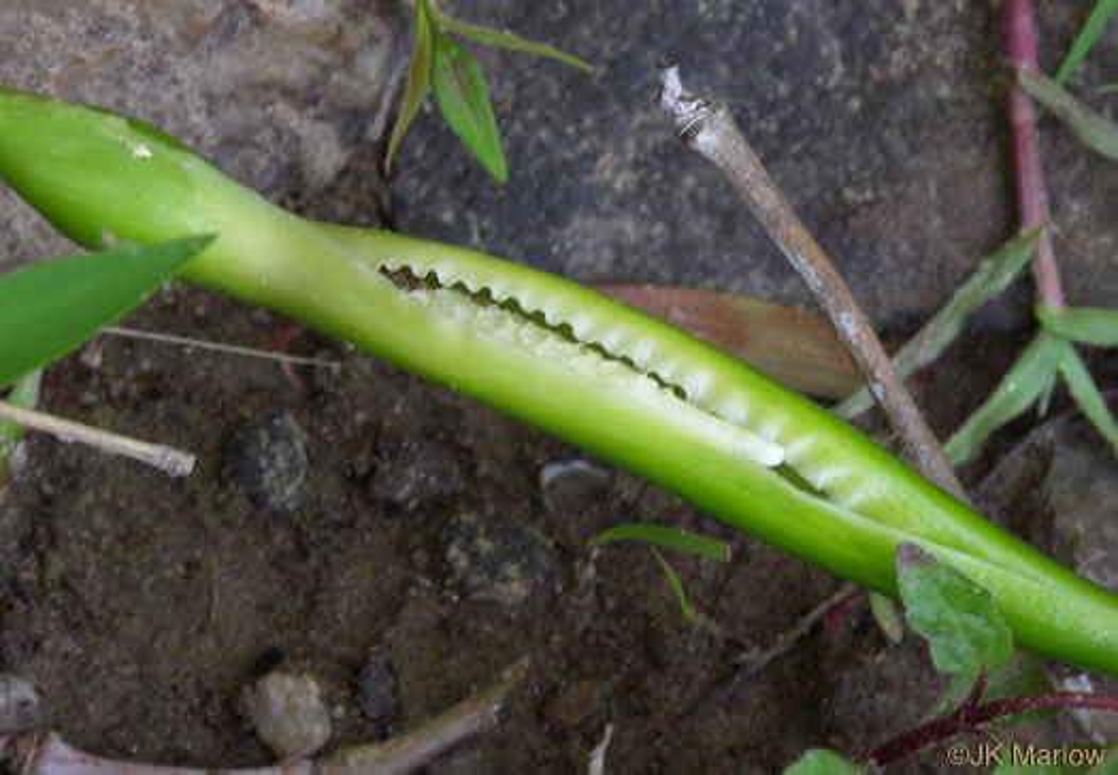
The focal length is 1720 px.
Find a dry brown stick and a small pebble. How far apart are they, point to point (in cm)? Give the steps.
Dry brown stick: at (810, 267), depth ~ 20.5 cm
Small pebble: at (497, 558), depth ~ 23.6 cm
Offset across the image ~ 5.4 cm
Depth offset = 23.6 - 20.5 = 3.1 cm
Straight-line distance = sqrt(offset across the image**2 + depth offset**2) = sqrt(5.4**2 + 3.1**2) = 6.2 cm
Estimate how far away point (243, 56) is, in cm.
23.1
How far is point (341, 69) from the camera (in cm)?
23.9
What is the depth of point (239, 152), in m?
0.240
